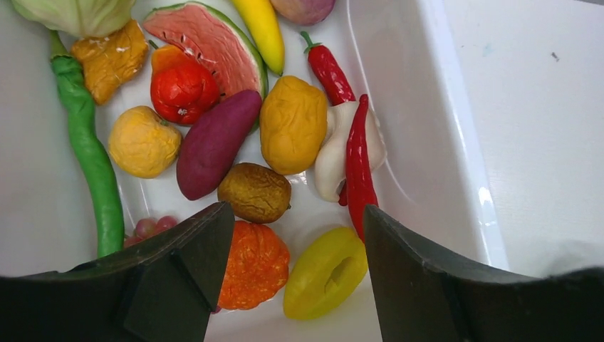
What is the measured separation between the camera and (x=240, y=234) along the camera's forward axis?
0.26 m

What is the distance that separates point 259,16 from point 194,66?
0.257ft

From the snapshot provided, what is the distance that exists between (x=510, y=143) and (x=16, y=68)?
0.47 metres

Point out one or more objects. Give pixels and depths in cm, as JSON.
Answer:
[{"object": "red chilli", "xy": [358, 163], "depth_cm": 26.4}]

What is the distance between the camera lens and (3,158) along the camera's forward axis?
0.20m

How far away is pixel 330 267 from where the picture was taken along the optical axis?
0.896 ft

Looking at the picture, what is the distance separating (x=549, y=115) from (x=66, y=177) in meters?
0.50

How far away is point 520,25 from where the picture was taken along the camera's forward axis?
0.35m

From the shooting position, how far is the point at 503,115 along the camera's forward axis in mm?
351

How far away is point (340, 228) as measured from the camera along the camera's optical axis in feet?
0.97

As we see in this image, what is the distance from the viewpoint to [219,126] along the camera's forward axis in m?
0.27

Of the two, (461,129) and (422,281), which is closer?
(422,281)

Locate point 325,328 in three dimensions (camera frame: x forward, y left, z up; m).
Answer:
(0.267, -0.017, -0.133)

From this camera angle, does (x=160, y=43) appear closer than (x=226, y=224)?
No

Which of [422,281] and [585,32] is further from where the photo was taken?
[585,32]

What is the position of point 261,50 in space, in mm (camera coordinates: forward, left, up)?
(295, 43, 118)

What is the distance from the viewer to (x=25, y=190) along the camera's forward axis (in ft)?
0.69

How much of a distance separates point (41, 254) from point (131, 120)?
114 mm
